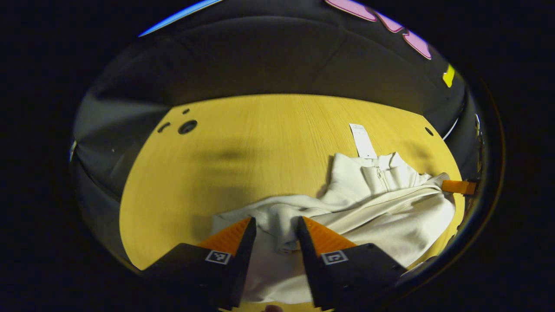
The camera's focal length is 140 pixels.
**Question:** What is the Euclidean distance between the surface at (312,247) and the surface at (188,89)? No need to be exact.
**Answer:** 18 in

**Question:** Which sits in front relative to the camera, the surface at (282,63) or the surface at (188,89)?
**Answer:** the surface at (282,63)

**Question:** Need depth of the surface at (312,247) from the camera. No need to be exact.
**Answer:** 3 in

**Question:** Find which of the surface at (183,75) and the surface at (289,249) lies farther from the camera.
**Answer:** the surface at (183,75)

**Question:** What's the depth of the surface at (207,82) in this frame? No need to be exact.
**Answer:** 11 in

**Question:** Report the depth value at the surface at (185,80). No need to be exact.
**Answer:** 10 in

